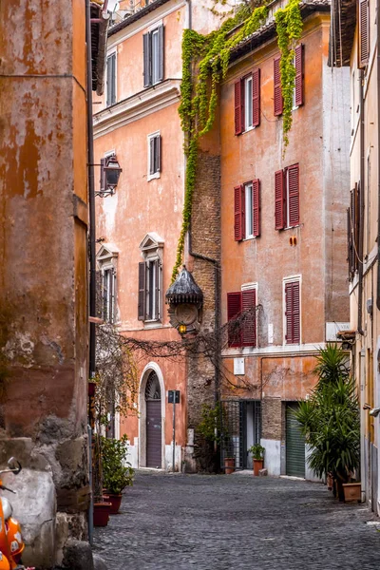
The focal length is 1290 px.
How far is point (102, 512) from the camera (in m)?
18.156
